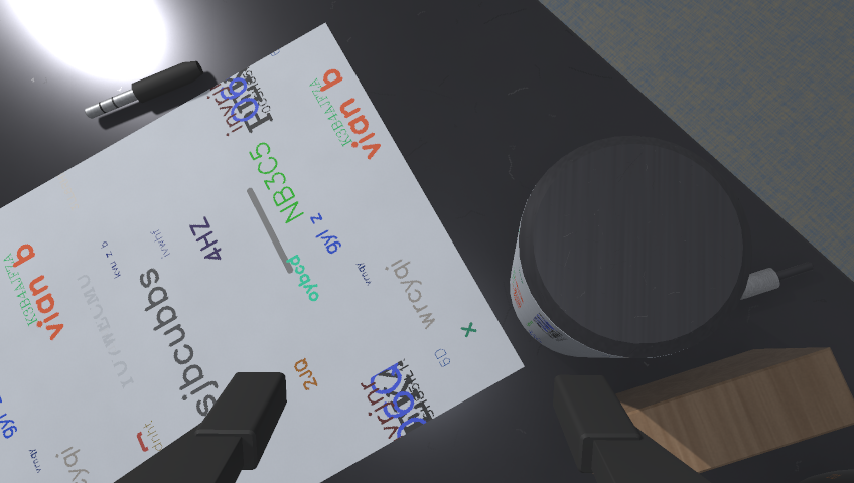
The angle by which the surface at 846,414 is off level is 0°.
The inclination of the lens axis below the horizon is 78°.
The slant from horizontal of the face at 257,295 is 0°.
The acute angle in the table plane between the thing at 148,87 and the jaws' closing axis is 21°.
